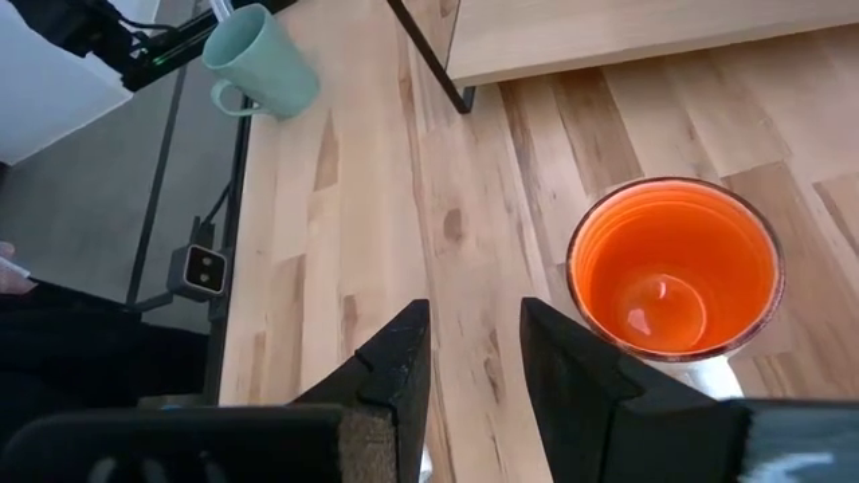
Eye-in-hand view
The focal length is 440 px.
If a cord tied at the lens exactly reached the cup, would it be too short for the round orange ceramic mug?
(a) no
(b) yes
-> a
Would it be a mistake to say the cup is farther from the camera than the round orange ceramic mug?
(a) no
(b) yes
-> a
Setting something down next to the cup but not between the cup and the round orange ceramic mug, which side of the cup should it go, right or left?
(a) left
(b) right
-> a
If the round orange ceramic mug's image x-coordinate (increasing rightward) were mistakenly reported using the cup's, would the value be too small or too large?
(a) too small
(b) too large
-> a
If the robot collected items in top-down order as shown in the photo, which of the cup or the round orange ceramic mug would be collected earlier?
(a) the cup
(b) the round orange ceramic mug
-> a
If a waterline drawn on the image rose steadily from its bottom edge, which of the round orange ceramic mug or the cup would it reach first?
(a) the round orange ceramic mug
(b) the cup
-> a
